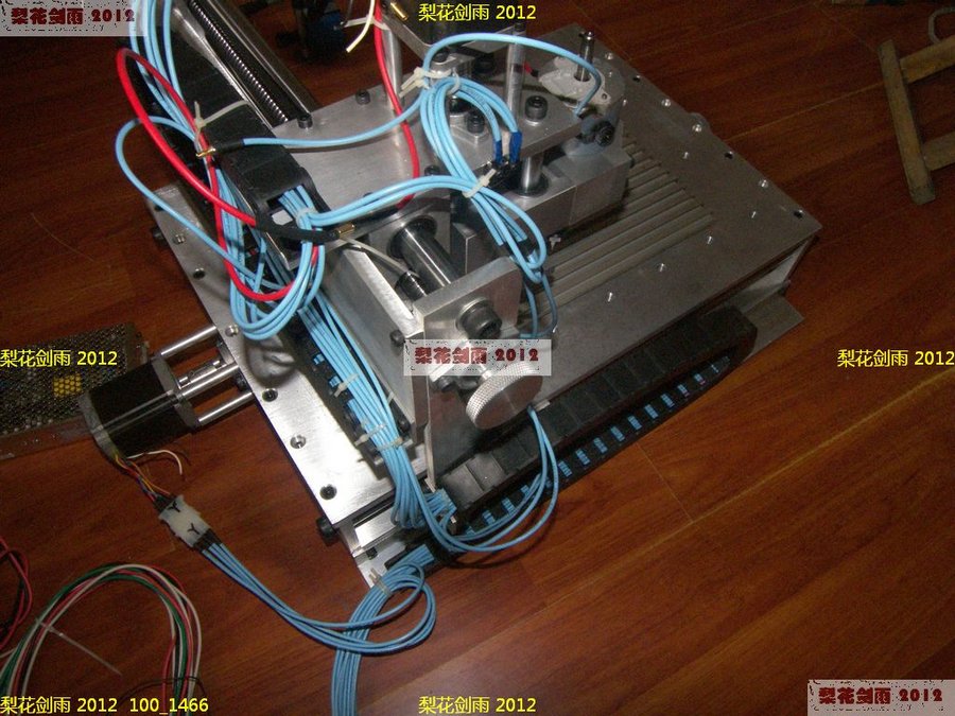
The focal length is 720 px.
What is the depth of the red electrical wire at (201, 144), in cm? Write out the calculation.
Edge pixels: (124, 49), (274, 302)
Real span ≈ 15.1 cm
Apparent span = √((274 − 124)² + (302 − 49)²) = 294 px
Depth = focal length × real span / apparent span = 720 × 15.1 / 294 = 37.0 cm
